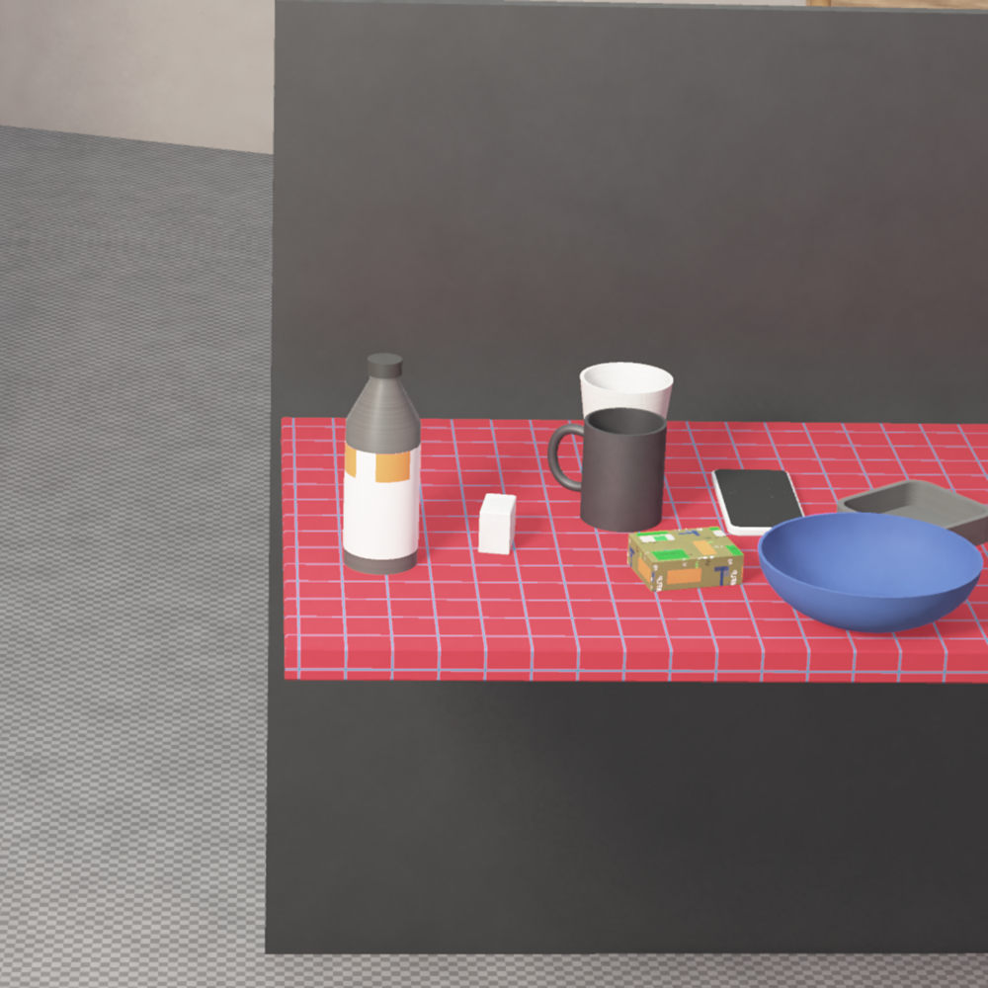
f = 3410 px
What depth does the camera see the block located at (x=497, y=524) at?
about 3.00 m

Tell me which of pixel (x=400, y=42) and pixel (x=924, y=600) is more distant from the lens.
pixel (x=400, y=42)

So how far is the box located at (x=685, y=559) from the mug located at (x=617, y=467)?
about 0.14 m

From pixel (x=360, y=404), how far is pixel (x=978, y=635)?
about 0.56 m

